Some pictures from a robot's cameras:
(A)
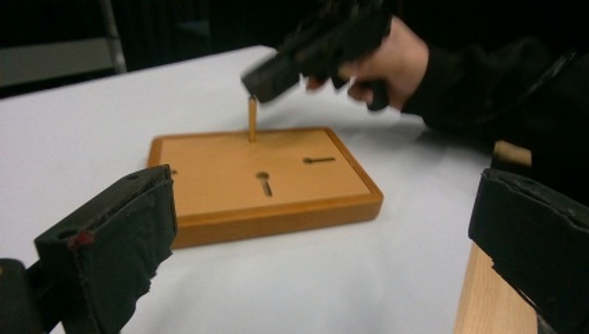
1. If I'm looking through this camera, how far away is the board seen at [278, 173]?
24.1 centimeters
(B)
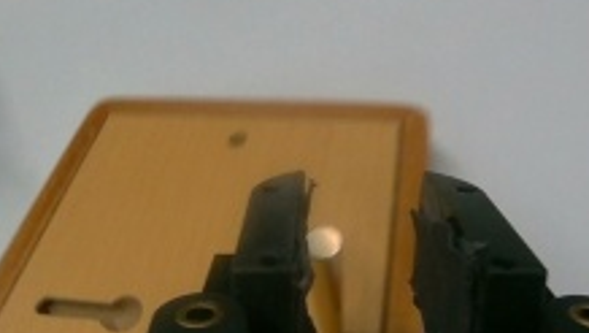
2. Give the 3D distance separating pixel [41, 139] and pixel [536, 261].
21.8 centimeters
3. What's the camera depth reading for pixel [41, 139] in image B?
24.3 centimeters
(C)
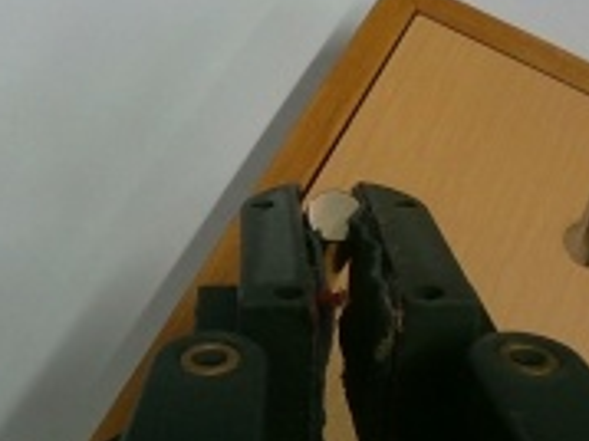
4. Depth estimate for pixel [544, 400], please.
6.5 centimeters
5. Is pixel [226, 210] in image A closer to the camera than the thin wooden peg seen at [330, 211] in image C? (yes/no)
no
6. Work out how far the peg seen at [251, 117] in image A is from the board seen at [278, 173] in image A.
6.1 centimeters
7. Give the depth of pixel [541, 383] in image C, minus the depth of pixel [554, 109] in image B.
-15.0 centimeters
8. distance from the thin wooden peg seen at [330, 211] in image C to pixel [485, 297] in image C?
4.7 centimeters
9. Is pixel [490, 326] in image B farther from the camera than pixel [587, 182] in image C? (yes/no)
no
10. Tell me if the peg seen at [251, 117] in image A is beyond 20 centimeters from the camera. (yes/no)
yes
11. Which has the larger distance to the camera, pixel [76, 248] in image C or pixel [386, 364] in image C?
pixel [76, 248] in image C
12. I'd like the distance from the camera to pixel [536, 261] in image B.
7.3 centimeters
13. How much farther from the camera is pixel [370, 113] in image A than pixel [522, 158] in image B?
20.7 centimeters
